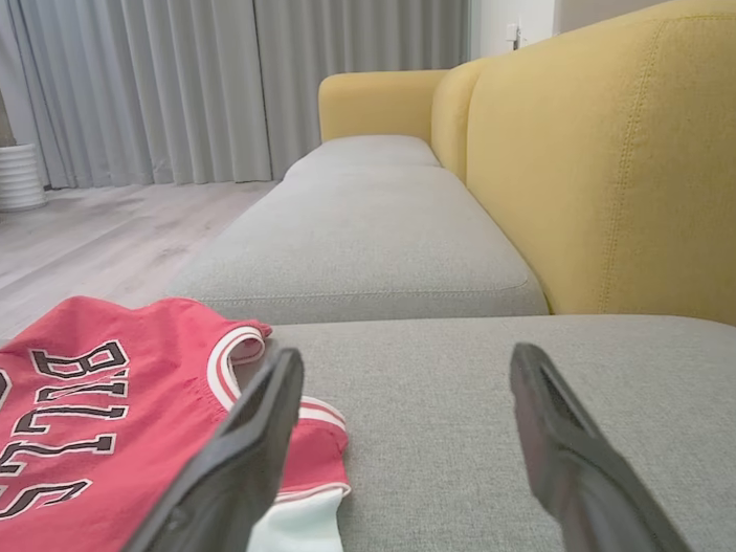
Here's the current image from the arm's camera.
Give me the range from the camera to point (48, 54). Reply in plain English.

The distance from the camera to point (48, 54) is 3698 millimetres.

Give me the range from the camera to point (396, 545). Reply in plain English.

The distance from the camera to point (396, 545) is 238 millimetres.

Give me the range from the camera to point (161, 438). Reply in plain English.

The distance from the camera to point (161, 438) is 306 millimetres.

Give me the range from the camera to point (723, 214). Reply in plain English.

The distance from the camera to point (723, 214) is 567 millimetres.

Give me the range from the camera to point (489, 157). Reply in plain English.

The distance from the camera to point (489, 157) is 1279 millimetres.

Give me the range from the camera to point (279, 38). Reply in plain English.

The distance from the camera to point (279, 38) is 3635 millimetres.

